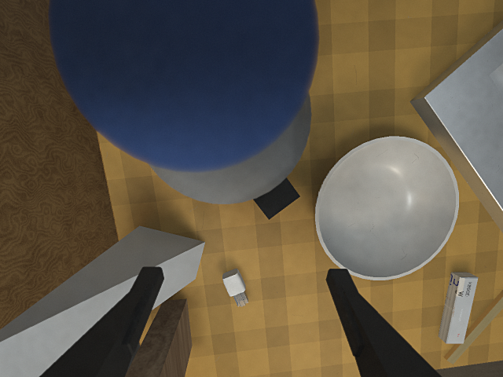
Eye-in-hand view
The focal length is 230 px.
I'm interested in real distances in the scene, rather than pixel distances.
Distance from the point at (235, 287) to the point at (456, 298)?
23.7 cm
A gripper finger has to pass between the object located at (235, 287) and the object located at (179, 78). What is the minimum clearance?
9.8 cm
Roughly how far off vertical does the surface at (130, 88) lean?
90°
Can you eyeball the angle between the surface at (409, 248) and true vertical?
36°
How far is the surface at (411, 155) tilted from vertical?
34°
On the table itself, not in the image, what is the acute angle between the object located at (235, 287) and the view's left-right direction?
68°
